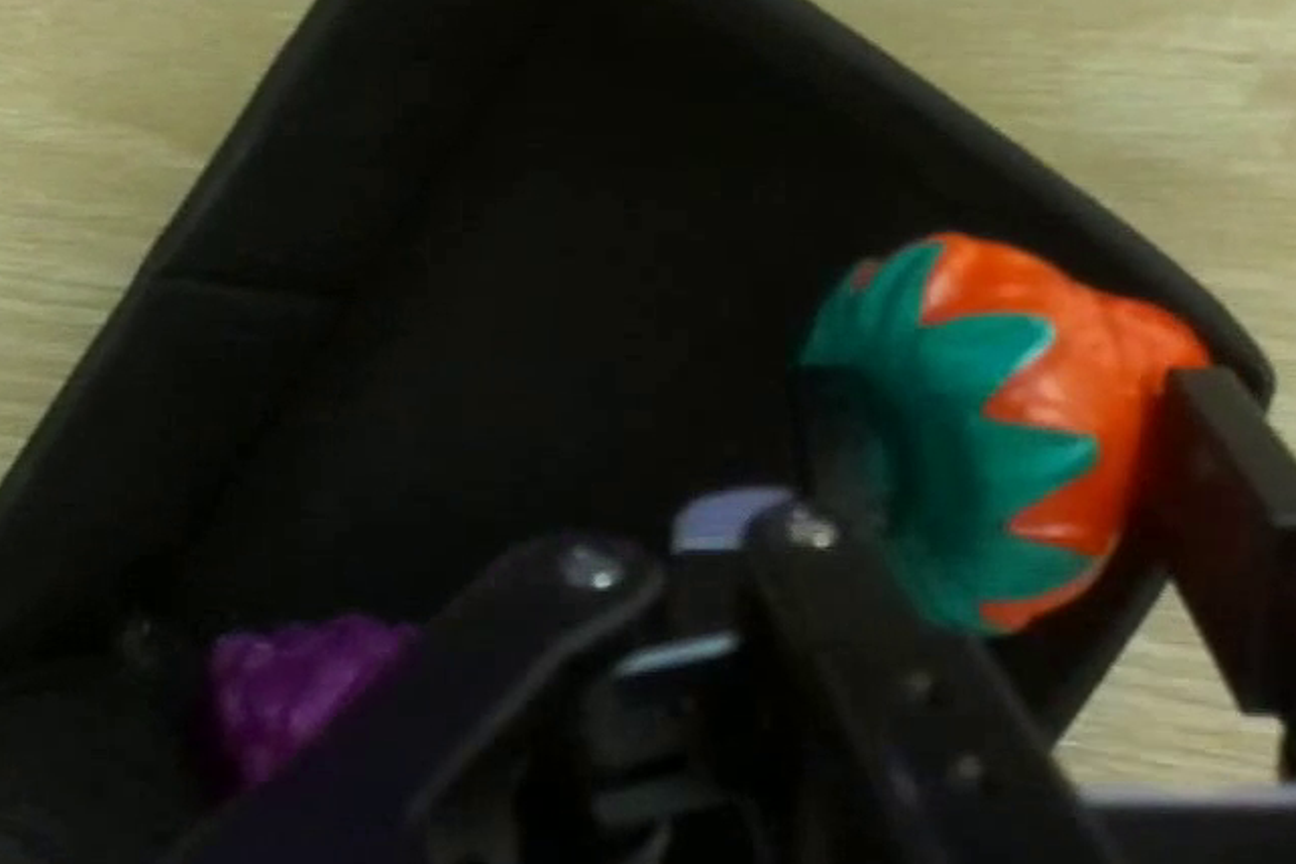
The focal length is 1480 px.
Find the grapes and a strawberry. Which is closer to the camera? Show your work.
Grapes: at (301, 689), depth ≈ 23.0 cm
Strawberry: at (986, 422), depth ≈ 15.2 cm
Compare the depths: 15.2 < 23.0
Closer: strawberry
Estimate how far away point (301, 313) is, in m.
0.257
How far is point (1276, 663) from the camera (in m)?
0.132
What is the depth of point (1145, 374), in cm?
16.0
